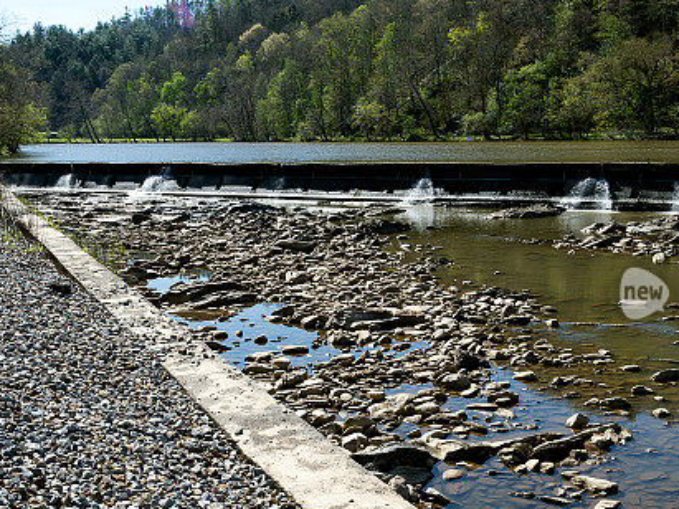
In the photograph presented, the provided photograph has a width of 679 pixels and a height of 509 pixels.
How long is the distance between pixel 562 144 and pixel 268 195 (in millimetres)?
31585

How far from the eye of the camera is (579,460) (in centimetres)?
605

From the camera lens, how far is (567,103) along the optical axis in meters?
63.3

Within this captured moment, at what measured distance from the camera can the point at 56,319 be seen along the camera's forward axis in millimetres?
8800

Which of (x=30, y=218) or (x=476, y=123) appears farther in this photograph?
(x=476, y=123)

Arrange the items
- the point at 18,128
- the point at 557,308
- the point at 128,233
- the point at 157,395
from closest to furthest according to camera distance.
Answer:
the point at 157,395 < the point at 557,308 < the point at 128,233 < the point at 18,128

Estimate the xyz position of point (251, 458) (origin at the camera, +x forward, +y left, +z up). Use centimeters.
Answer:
(498, 56, -131)

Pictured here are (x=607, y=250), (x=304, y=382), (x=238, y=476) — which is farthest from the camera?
(x=607, y=250)

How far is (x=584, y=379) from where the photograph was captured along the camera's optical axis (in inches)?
319

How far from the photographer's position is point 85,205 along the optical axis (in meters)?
29.3

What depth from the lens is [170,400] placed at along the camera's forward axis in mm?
6146

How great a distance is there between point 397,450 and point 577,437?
5.21 feet

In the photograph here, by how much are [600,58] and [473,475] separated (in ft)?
217

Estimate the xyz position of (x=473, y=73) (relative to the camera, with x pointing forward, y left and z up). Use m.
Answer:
(77.64, -13.00, 17.53)

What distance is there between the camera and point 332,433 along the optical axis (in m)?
6.39

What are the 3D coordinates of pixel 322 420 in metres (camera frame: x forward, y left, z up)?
(6.66, 0.14, -1.43)

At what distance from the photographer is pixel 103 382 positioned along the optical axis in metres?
6.53

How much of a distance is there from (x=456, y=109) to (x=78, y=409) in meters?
76.4

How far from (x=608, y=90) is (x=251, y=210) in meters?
43.8

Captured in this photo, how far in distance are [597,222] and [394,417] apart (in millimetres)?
16338

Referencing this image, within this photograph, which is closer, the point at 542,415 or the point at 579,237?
the point at 542,415

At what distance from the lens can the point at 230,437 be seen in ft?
17.6

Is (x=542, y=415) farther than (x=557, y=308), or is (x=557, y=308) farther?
(x=557, y=308)
